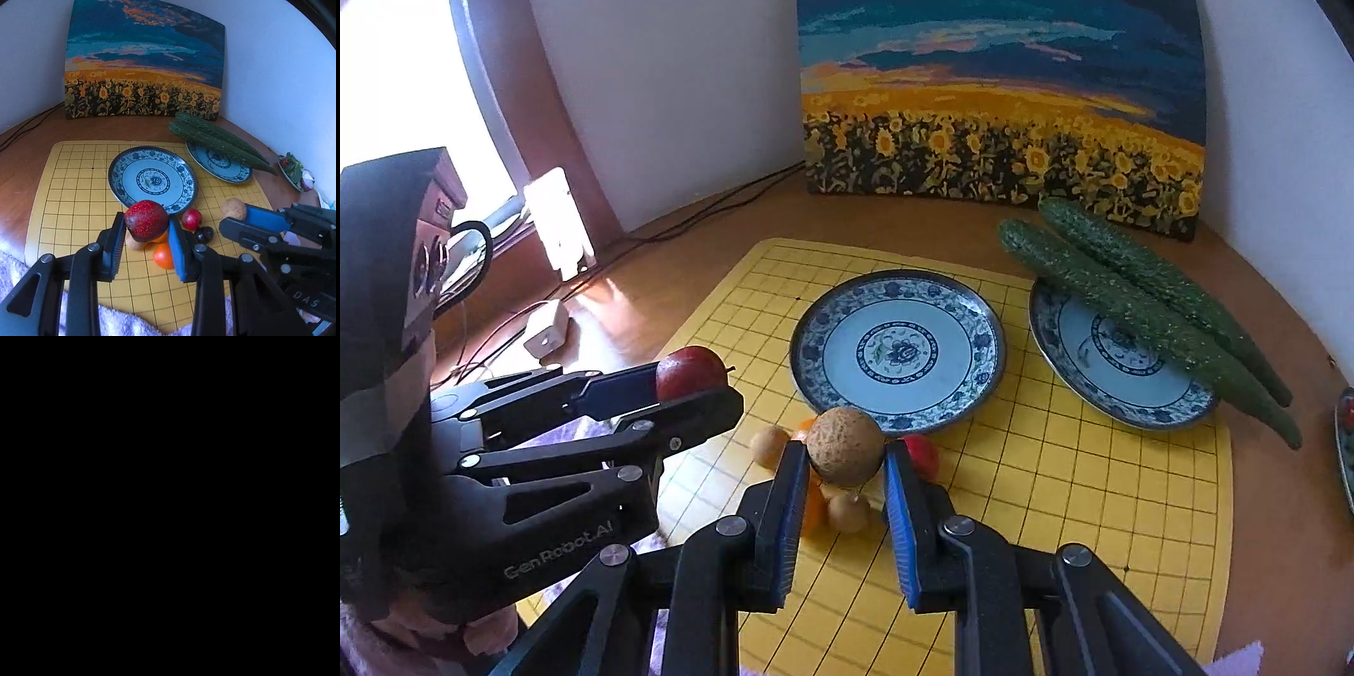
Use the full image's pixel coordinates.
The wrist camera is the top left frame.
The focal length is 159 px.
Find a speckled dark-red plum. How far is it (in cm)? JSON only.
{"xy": [146, 220], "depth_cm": 10.1}
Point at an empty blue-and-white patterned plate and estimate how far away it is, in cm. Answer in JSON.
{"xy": [123, 191], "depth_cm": 23.6}
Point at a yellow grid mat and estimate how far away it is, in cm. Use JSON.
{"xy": [74, 196], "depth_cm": 22.1}
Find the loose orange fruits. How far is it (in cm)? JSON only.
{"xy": [163, 255], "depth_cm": 16.0}
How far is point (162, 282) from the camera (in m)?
0.161
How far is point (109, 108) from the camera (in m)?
0.386
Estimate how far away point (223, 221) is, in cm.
11.2
